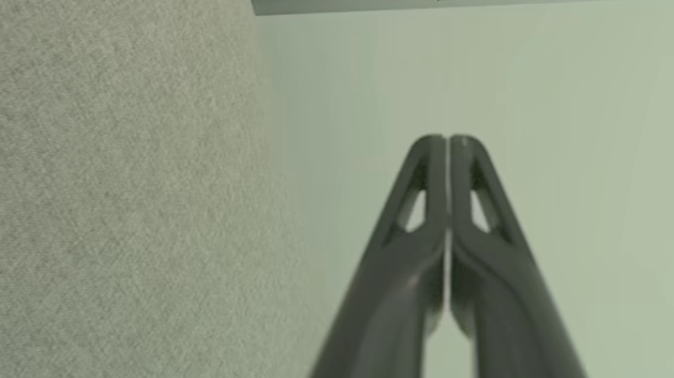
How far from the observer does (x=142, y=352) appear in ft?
0.88

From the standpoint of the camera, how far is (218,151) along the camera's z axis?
331mm

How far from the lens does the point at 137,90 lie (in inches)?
10.23

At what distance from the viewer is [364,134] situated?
80.7 cm

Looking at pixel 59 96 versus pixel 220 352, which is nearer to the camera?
pixel 59 96

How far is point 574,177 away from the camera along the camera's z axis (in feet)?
2.57

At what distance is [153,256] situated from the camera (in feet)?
0.90

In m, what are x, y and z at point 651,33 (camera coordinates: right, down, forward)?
(0.364, -0.179, 0.644)

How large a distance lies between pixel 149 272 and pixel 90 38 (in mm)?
98

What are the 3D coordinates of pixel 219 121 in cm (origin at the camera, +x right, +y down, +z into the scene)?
(-6.2, -3.7, 33.4)

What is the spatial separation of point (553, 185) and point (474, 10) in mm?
278

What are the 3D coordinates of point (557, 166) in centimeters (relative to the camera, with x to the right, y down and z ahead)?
(29.5, -2.9, 77.9)

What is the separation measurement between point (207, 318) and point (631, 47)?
0.58 metres

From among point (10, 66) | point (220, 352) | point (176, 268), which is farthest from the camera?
point (220, 352)

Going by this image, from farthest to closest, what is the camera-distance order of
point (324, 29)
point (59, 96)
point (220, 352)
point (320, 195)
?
point (320, 195) → point (324, 29) → point (220, 352) → point (59, 96)

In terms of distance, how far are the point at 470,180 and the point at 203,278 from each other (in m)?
0.25

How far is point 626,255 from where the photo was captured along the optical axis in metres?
0.85

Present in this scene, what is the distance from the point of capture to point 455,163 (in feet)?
0.30

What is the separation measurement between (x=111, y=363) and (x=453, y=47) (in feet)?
1.85

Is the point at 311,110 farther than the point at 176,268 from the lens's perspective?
Yes

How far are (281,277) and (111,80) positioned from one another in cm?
21.3

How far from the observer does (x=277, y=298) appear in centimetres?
41.5

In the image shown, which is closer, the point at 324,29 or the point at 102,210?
the point at 102,210
